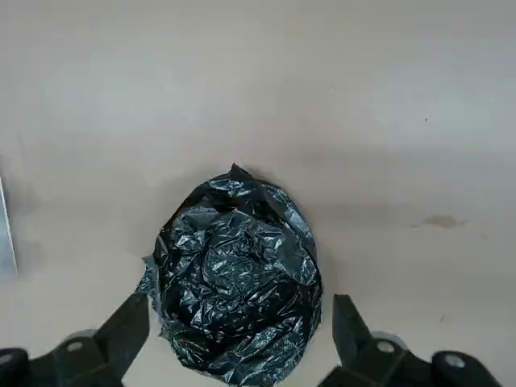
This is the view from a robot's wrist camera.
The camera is 55.3 cm above the tabletop.
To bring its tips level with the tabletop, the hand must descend 41.2 cm.
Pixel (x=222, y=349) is 5.1 cm above the tabletop.
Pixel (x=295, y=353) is 7.5 cm above the tabletop.
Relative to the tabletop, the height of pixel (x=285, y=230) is 11.6 cm.
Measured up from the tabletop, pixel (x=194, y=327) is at 2.7 cm.
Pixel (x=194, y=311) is 1.9 cm above the tabletop.
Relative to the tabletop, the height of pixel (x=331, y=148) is 0.0 cm.
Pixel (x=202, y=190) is 9.1 cm above the tabletop.
